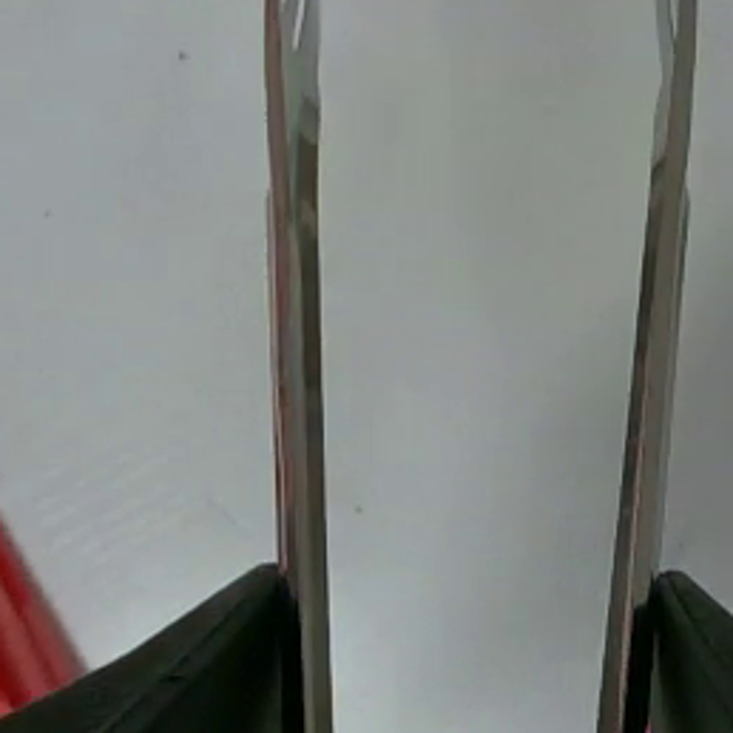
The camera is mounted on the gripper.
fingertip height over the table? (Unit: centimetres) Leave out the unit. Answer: 11.8
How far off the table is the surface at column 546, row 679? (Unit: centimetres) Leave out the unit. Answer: 0.0
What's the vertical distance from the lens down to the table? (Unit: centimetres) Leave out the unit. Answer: 26.9
